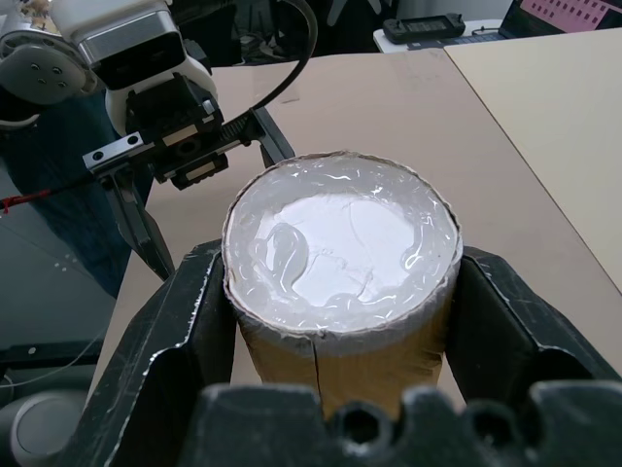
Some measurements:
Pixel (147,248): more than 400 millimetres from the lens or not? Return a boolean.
false

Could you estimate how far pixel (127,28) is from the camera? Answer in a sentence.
Pixel (127,28) has a depth from the camera of 156 millimetres.

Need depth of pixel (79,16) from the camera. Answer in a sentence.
The picture puts pixel (79,16) at a depth of 152 millimetres.

